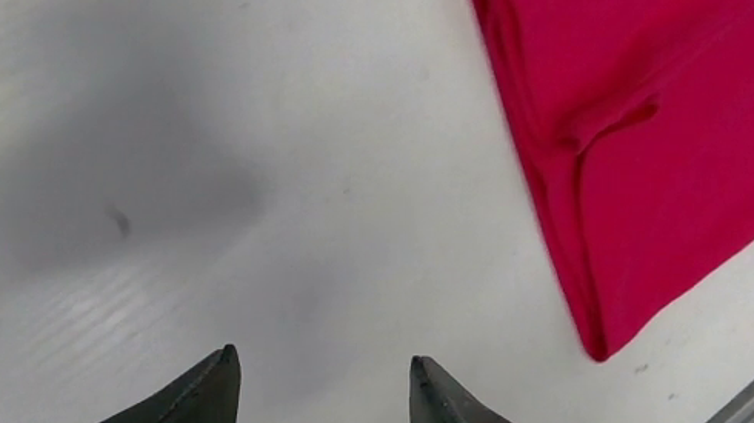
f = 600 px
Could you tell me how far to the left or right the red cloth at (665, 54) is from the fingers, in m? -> right by 0.136
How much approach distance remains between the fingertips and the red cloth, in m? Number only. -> 0.155
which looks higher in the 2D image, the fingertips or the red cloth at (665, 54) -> the red cloth at (665, 54)
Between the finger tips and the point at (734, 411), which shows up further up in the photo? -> the finger tips
